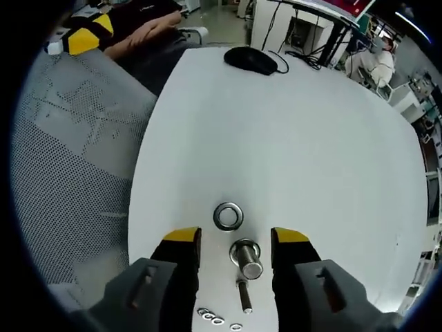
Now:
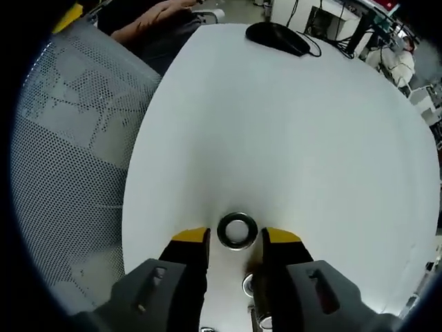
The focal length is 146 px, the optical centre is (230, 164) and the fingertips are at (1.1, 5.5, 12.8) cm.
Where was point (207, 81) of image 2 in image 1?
[194, 103]
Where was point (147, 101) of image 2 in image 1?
[146, 118]
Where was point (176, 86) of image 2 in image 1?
[169, 107]
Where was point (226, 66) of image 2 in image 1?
[207, 89]
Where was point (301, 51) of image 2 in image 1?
[269, 70]
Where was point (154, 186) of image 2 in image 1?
[156, 190]
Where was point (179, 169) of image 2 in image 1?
[177, 174]
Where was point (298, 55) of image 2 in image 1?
[267, 74]
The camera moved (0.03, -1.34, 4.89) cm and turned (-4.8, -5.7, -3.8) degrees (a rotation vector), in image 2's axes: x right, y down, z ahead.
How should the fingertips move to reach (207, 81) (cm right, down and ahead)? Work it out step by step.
Match in image 1: (194, 103)
Lens distortion: too large to triangulate
Estimated depth ≈ 16.5 cm
Right of the camera ≈ -2.9 cm
Down from the camera ≈ -10.8 cm
Offset = (right, down, depth) - fingertips = (-2.9, -10.8, 16.5) - (1.1, 5.5, 12.8) = (-4.0, -16.3, 3.7) cm
Between the fingers? no
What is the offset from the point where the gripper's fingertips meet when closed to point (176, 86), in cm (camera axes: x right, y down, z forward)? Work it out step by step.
Match in image 1: (169, 107)
Lens distortion: significant, but it mostly cancels in the depth
Corrected for the turn = (169, 107) rotated by (4.8, 5.7, 3.8) degrees = (188, 91)
Disparity in x = 188 - 176 = 12 px
Pixels from centre = 188 - 230 = -42 px
Depth = (focal length × move right - pixels from centre × move ahead) / disparity = (146 × 0.03 - (-42) × 4.89) / 12 = (4.38 - (-205.38)) / 12 = 209.76 / 12 = 17.5 cm
Right of the camera ≈ -7.6 cm
Down from the camera ≈ -11.1 cm
Offset = (right, down, depth) - fingertips = (-7.6, -11.1, 17.5) - (1.1, 5.5, 12.8) = (-8.7, -16.6, 4.7) cm
Between the fingers? no
